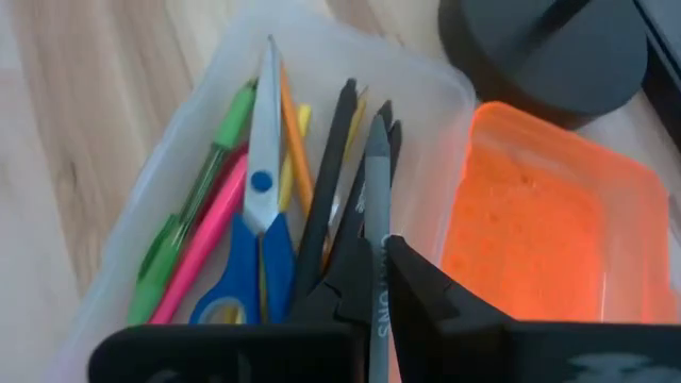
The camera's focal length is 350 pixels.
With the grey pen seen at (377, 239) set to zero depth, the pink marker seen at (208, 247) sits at 58 mm.
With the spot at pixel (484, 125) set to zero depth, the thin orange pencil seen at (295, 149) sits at -35 mm.
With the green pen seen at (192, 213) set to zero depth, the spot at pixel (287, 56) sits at 29 mm.
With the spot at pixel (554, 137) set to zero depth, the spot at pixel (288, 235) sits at -48 mm.
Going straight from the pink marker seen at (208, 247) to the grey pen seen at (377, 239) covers 94 mm.
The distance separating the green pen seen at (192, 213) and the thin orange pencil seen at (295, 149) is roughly 58 mm.
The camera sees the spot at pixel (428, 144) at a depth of 204 mm.
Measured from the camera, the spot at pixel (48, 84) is 178 mm away.
